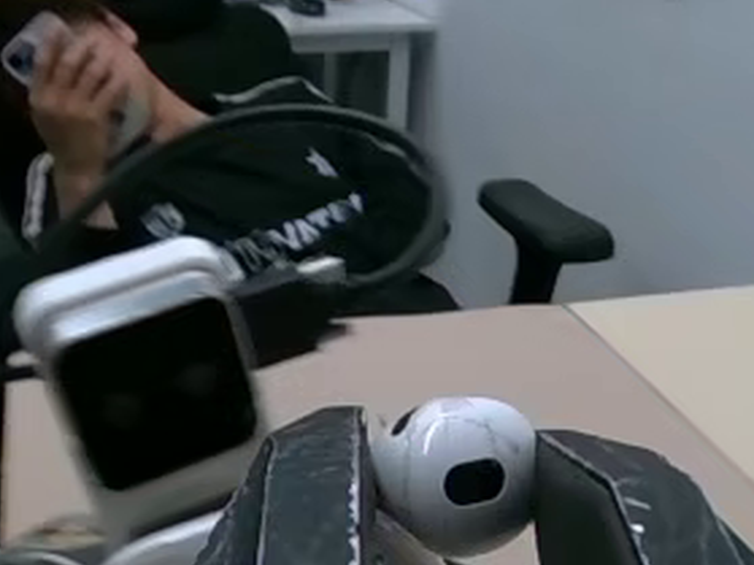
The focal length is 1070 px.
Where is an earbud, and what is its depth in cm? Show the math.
Pixel: (452, 460)
Edges: (455, 398), (455, 558)
Span in the image = 558 − 398 = 160 px
Real span ≈ 1.5 cm
Distance from the camera = focal length × real span ÷ span in the image = 1070 × 1.5 ÷ 160 = 10.0 cm
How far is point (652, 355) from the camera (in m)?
0.715
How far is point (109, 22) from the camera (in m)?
1.031
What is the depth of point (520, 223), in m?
1.061
